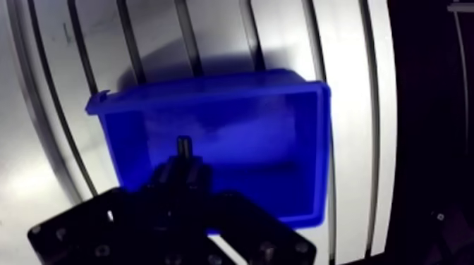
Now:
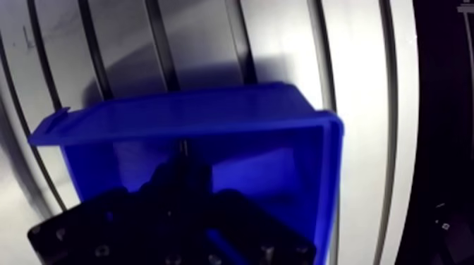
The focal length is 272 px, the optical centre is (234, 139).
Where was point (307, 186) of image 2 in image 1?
[307, 145]
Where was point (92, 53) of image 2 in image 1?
[128, 45]
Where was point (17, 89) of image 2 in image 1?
[54, 77]
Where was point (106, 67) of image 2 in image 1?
[141, 56]
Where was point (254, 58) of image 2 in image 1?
[263, 49]
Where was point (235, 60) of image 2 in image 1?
[247, 51]
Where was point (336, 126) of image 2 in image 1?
[326, 91]
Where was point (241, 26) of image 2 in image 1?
[252, 25]
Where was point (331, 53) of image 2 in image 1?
[322, 45]
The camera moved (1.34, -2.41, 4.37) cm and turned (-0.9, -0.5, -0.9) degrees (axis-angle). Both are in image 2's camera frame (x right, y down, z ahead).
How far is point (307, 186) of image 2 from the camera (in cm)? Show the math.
Match in image 1: (307, 145)
Lens distortion: small
With the camera's turn undone = (307, 145) rotated by (0.9, 0.5, 0.9) degrees = (309, 142)
Shift in y = 142 - 186 = -44 px
Pixels from centre = 142 - 139 = 3 px
Depth = (focal length * move down - pixels from centre * move ahead) / shift = (272 * (-2.41) - 3 * 4.37) / (-44) = (-655.52 - 13.11) / (-44) = -668.63 / (-44) = 15.2 cm
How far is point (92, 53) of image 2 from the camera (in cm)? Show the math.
Match in image 1: (128, 45)
Lens distortion: too large to triangulate
Depth ≈ 16.7 cm
